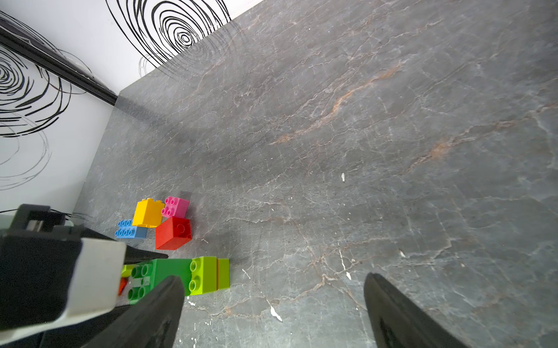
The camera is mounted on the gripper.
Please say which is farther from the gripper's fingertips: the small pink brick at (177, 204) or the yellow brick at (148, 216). the yellow brick
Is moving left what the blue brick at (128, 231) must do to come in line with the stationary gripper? no
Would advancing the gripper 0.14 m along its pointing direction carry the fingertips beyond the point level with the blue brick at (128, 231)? no
